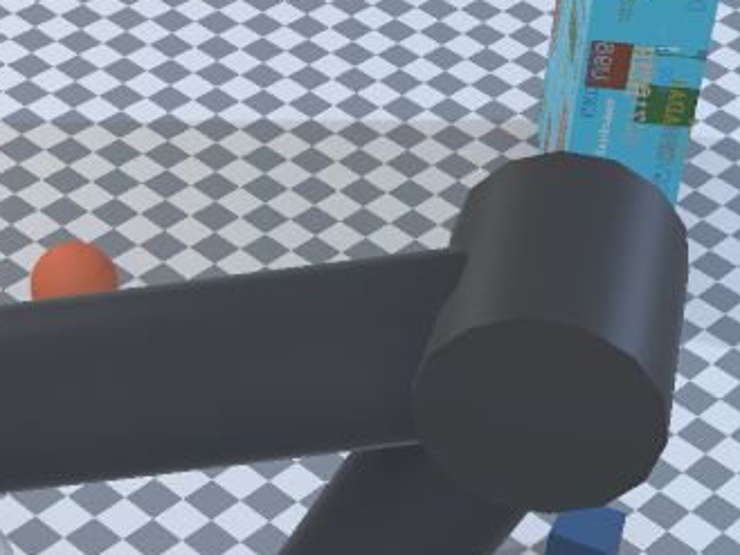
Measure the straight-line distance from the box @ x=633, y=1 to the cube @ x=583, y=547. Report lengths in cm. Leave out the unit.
25.3

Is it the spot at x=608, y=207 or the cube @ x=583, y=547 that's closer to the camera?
spot at x=608, y=207

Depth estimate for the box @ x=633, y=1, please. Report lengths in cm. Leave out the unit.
105.4

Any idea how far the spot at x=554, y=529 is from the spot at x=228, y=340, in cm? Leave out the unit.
53.5

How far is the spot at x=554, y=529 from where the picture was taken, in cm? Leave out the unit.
100.4

